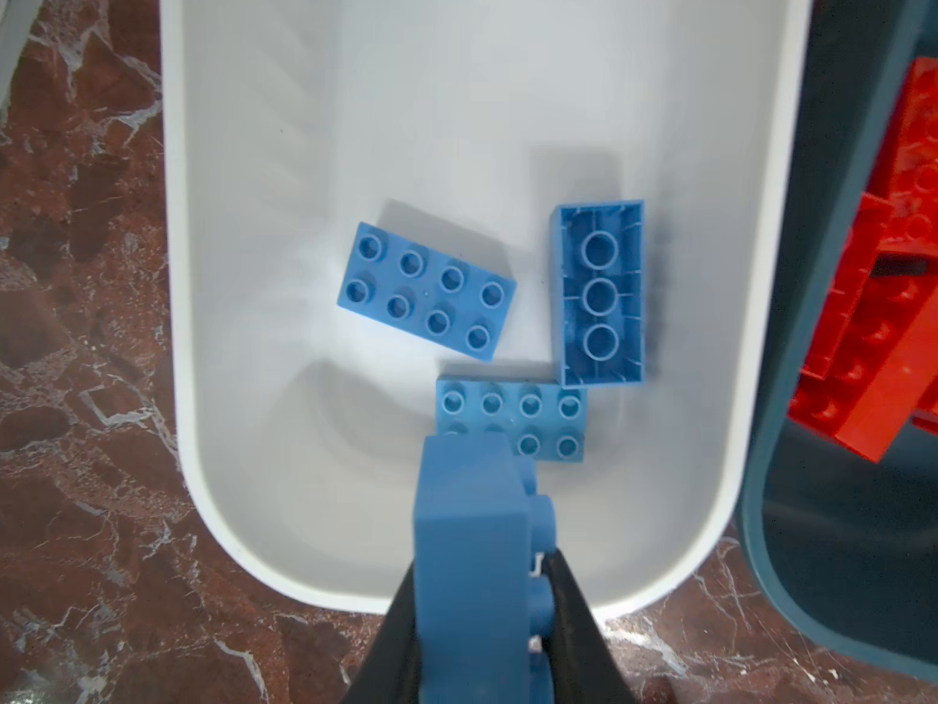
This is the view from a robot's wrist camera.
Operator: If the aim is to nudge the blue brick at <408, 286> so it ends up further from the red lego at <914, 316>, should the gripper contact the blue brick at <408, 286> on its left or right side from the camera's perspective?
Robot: right
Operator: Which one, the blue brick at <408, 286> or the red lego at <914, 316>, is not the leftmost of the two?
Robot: the red lego
